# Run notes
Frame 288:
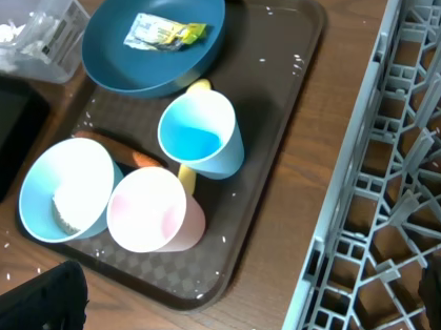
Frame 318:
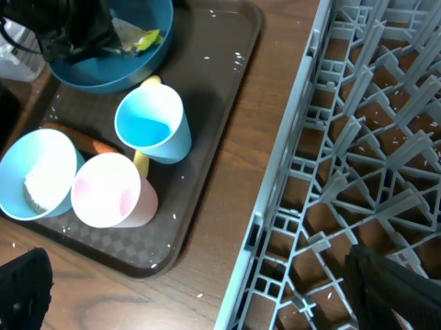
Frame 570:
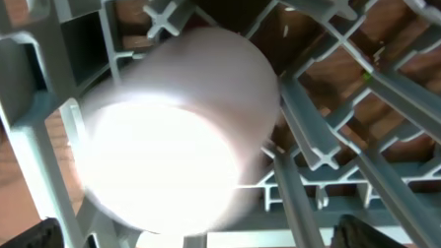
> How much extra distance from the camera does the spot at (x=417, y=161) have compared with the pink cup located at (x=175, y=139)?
about 12.2 cm
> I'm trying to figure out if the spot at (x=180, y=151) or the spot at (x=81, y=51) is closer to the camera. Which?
the spot at (x=180, y=151)
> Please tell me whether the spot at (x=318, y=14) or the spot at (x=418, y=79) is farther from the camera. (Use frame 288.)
the spot at (x=318, y=14)
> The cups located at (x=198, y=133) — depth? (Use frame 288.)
about 37.2 cm
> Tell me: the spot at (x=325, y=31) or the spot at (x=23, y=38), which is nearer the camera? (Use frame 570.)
the spot at (x=23, y=38)
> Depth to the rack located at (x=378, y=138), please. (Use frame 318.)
about 34.7 cm
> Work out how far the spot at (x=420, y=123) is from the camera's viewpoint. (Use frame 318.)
about 34.9 cm
